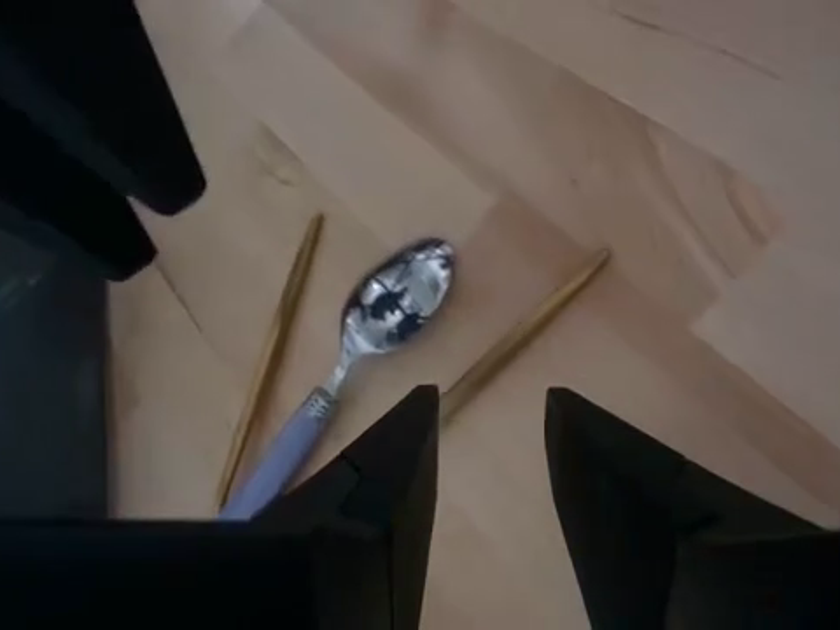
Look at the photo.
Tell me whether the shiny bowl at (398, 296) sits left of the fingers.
Yes.

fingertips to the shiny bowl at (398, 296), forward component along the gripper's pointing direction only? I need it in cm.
9.9 cm.

